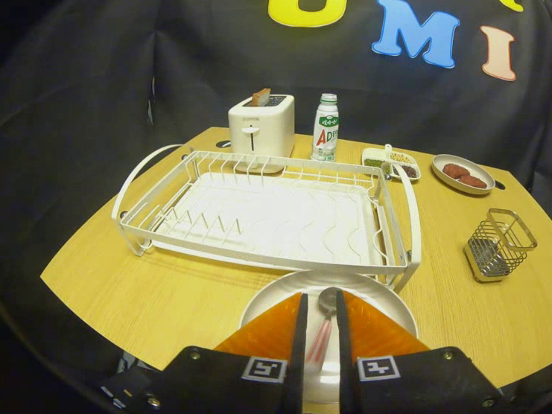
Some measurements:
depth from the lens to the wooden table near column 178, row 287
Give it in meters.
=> 0.315 m
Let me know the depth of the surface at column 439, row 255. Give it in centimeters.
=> 32.5 cm
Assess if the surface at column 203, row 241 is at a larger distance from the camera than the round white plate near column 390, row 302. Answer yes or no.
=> Yes
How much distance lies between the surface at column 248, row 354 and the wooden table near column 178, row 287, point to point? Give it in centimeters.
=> 27.5 cm
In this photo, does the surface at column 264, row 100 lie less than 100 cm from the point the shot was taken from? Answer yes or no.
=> Yes
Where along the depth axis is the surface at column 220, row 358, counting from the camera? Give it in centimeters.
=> 7.1 cm
